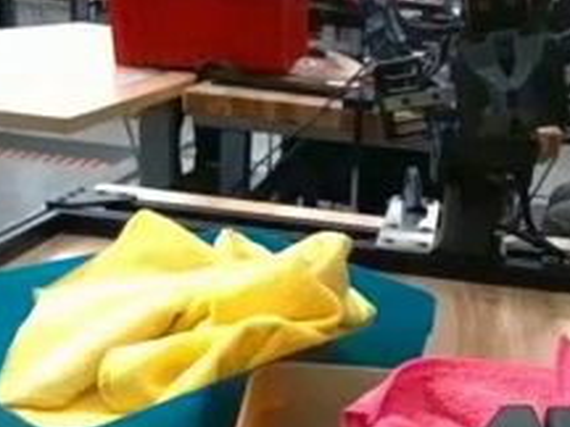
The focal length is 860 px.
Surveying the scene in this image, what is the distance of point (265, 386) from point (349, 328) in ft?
0.208

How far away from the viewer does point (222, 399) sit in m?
0.402

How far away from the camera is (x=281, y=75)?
7.355ft

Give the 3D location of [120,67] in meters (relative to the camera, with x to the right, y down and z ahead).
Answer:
(-0.376, -0.343, 2.216)

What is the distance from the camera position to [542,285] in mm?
746

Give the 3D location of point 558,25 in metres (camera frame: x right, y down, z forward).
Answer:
(0.192, -0.135, 0.594)

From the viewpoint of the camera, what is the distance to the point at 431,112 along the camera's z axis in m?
0.610

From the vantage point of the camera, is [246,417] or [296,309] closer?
[246,417]

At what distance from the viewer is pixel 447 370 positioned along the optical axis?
1.288ft

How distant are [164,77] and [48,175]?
92.6 centimetres

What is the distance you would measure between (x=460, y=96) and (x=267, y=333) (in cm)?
26.2

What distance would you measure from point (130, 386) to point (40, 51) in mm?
2073

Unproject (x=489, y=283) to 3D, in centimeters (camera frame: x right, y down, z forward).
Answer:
(18.4, 6.2, 75.3)

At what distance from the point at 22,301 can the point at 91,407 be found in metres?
0.131

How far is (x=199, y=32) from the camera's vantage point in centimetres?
221.7

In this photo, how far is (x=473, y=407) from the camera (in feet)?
1.217

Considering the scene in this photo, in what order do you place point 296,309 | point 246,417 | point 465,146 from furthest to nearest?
point 465,146
point 296,309
point 246,417

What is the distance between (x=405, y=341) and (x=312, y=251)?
0.263 ft

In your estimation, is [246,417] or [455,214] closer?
[246,417]

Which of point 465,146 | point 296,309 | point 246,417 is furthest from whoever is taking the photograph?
point 465,146

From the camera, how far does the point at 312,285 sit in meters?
0.453

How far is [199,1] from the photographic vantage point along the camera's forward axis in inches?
86.38
